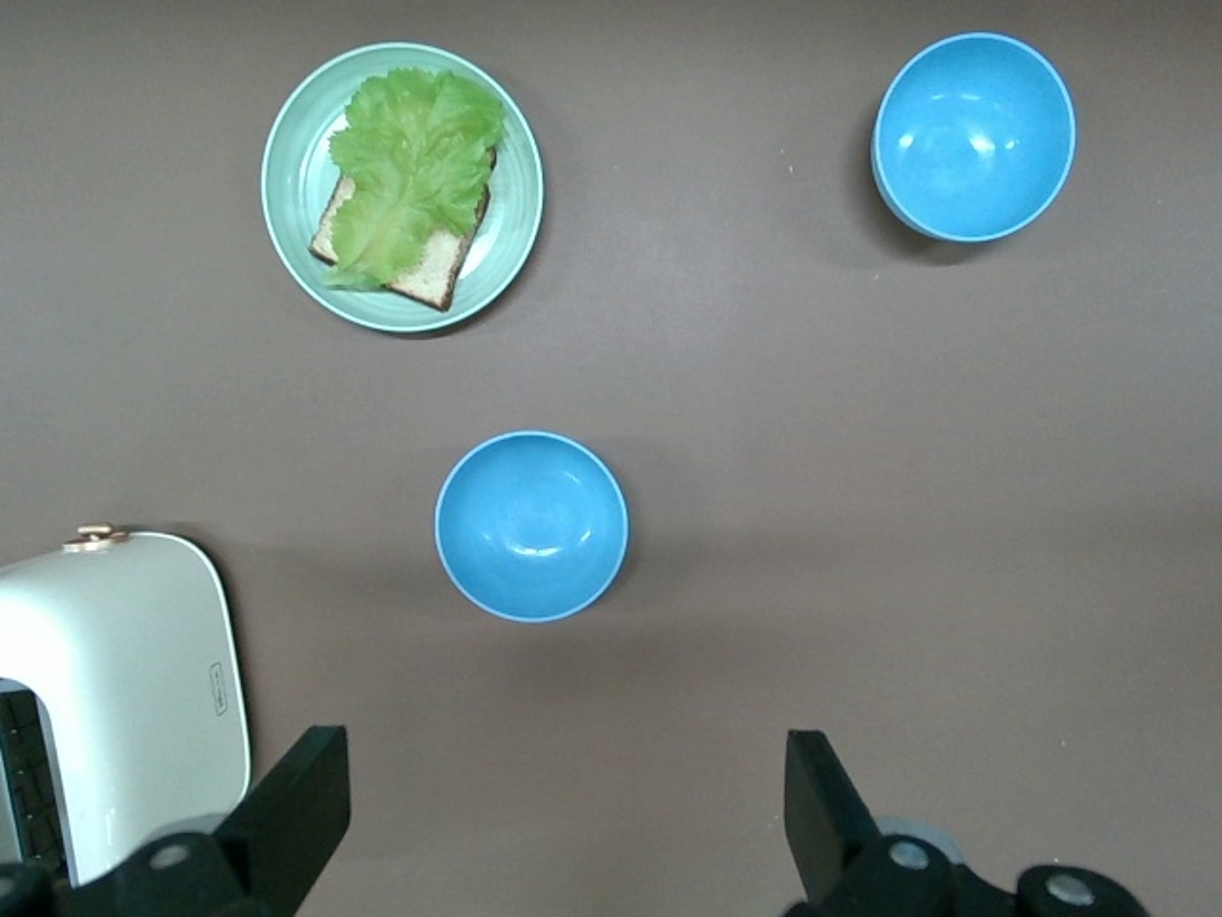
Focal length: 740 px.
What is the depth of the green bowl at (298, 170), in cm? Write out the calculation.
Physical size ≈ 20.3 cm
Edges: (402, 42), (402, 331)
Size in the image = 331 - 42 = 289 px
Depth = focal length × physical size / size in the image = 740 × 20.3 / 289 = 52.0 cm
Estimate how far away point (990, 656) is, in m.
0.579
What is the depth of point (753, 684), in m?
0.582
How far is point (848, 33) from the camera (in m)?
0.534
